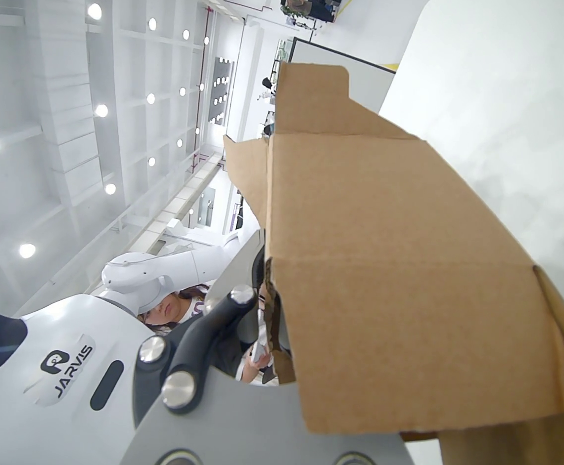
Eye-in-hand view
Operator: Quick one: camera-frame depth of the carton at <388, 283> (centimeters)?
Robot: About 6 cm.
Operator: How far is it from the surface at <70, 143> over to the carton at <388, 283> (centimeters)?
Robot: That's roughly 548 cm.
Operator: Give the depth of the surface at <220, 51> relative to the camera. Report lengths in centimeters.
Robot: Looks like 567 cm.
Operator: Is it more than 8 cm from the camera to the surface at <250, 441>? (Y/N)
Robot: N
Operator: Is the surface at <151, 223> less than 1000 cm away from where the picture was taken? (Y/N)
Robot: Y
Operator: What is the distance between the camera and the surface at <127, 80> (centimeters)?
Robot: 424 cm from the camera.
